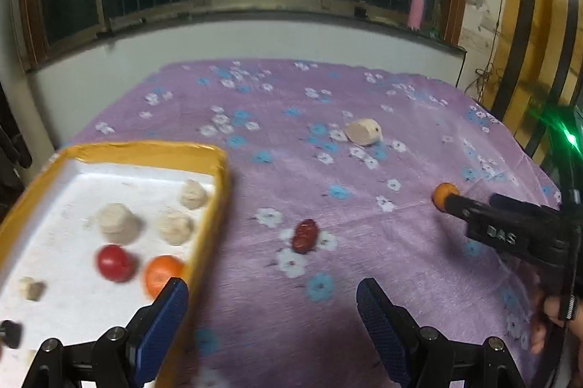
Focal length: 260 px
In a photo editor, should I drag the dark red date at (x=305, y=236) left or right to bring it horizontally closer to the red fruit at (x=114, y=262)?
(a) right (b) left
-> b
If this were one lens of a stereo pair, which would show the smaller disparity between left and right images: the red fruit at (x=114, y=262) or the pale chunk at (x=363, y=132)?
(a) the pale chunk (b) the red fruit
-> a
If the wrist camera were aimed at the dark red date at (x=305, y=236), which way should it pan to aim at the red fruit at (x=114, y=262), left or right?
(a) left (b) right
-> a
